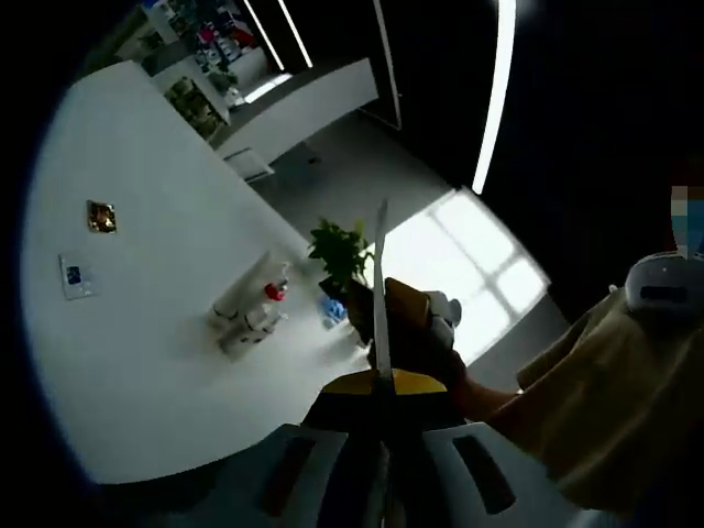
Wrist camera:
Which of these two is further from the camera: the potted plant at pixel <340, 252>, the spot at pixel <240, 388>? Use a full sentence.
For the potted plant at pixel <340, 252> versus the spot at pixel <240, 388>, the deeper object is the potted plant at pixel <340, 252>.
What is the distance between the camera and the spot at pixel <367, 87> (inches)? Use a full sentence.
The estimated depth of the spot at pixel <367, 87> from the camera is 91.9 inches.
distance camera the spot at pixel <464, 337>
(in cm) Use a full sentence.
The spot at pixel <464, 337> is at a depth of 226.6 centimetres.
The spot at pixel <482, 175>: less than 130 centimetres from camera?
no
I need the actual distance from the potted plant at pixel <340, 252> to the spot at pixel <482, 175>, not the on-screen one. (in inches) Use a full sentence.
The potted plant at pixel <340, 252> and the spot at pixel <482, 175> sit about 74.9 inches from each other.
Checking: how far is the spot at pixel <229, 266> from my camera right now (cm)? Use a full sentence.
Seen from the camera, the spot at pixel <229, 266> lies at a depth of 50.0 centimetres.
